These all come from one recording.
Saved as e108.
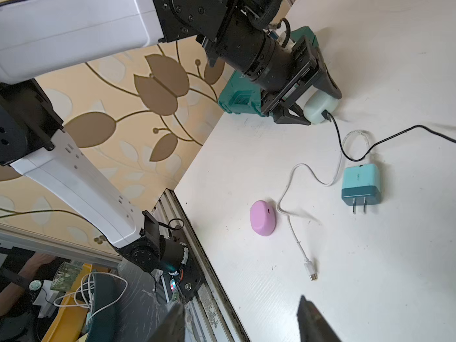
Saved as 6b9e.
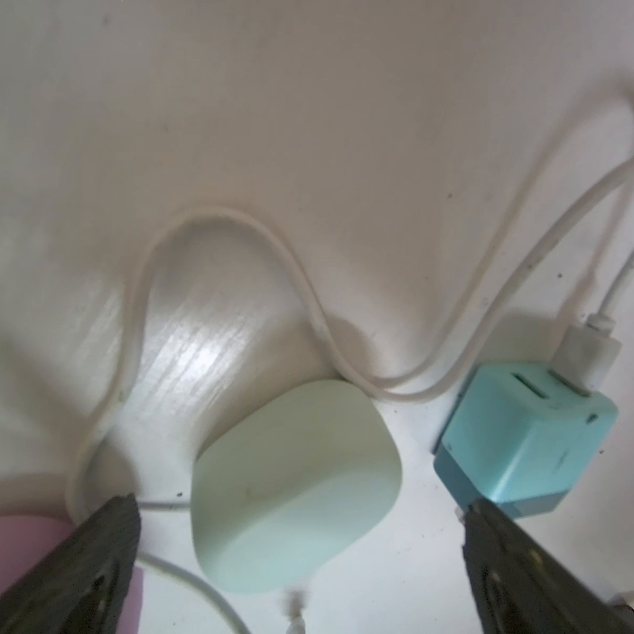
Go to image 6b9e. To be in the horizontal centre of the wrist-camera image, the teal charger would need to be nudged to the left.
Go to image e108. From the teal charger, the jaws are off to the left as seen in the photo.
